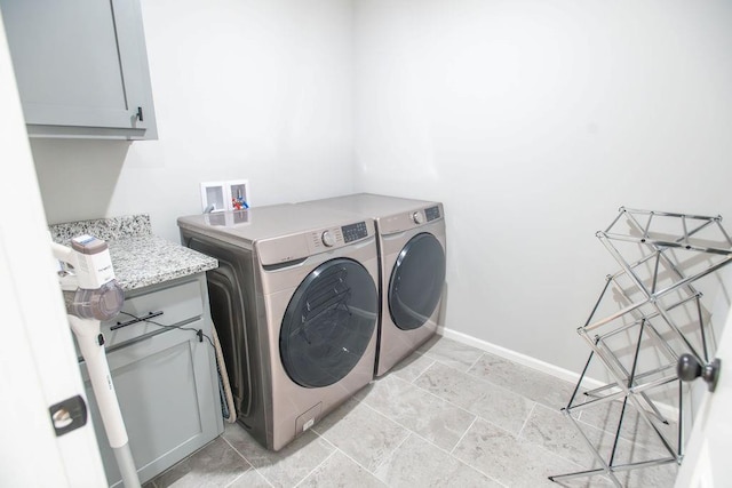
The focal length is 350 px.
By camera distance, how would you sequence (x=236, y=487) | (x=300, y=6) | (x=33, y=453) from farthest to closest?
1. (x=300, y=6)
2. (x=236, y=487)
3. (x=33, y=453)

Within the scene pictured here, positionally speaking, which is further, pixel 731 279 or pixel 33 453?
pixel 731 279

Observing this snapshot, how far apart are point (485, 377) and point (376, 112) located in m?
1.84

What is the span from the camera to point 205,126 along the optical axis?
177 cm

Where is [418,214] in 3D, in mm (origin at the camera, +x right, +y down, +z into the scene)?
(291, -166, 1942)

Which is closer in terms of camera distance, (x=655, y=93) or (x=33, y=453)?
(x=33, y=453)

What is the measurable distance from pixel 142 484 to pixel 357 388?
945mm

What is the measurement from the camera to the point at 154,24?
5.00 ft

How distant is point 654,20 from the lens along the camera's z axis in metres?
1.44

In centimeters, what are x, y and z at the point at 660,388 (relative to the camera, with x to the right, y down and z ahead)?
(143, 70, 169)

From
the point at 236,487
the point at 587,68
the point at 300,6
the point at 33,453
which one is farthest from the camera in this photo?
the point at 300,6

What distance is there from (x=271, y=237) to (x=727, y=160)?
1827 millimetres

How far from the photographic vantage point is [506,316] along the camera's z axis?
211cm

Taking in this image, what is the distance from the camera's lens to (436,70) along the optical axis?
2.08 meters

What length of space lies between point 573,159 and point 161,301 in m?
1.91

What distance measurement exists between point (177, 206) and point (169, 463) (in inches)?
44.1

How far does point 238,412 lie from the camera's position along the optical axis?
1.61m

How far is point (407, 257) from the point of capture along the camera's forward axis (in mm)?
1854

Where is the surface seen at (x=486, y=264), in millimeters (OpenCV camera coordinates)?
(738, 126, 2125)

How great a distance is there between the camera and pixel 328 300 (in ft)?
4.77

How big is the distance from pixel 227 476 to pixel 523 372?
1.63m

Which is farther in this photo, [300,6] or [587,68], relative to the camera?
[300,6]

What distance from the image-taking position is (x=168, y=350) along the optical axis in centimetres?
125
